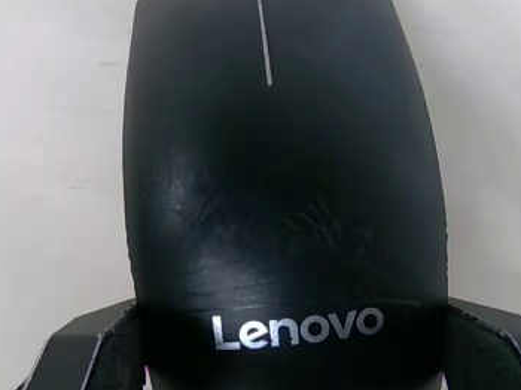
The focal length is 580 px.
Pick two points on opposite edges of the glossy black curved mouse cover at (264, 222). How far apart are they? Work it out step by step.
Physical size ≈ 5.3 cm
Edges: (128, 239), (442, 200)
Size in the image = sqrt((442 - 128)^2 + (239 - 200)^2) = 316 px
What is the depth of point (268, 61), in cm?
9.5
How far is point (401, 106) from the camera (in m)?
0.099
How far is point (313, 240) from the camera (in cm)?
8.6
